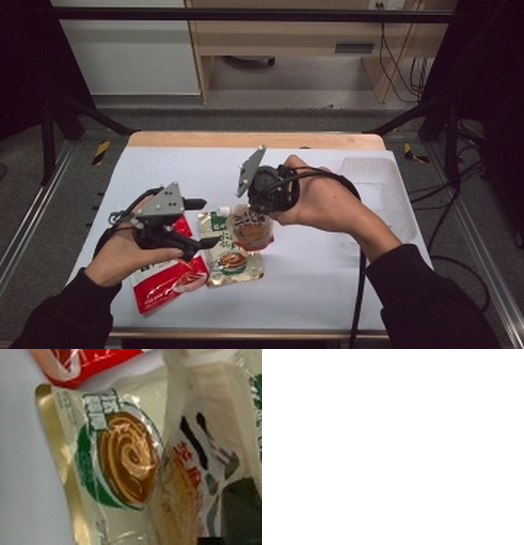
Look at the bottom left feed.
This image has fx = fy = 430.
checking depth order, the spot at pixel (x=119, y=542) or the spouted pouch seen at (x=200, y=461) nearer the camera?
The spouted pouch seen at (x=200, y=461) is in front.
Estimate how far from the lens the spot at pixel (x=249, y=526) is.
Depth: 8.2 cm.
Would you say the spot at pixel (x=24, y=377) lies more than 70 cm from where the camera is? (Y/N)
N
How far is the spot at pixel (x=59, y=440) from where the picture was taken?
It's roughly 28.7 cm from the lens.
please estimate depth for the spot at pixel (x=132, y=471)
About 27.7 cm.
